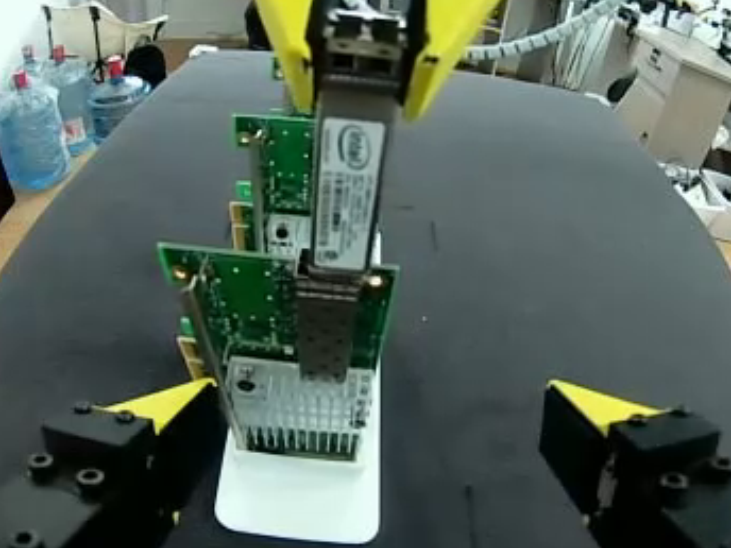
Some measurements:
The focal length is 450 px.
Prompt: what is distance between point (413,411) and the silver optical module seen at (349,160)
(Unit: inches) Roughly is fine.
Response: 8 in

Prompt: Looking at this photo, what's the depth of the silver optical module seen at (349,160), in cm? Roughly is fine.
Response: 9 cm

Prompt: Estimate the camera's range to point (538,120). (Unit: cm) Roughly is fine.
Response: 55 cm

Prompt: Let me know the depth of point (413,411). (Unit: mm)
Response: 250 mm

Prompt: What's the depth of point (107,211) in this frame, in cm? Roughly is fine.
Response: 34 cm

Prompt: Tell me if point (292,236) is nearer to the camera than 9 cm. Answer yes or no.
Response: No

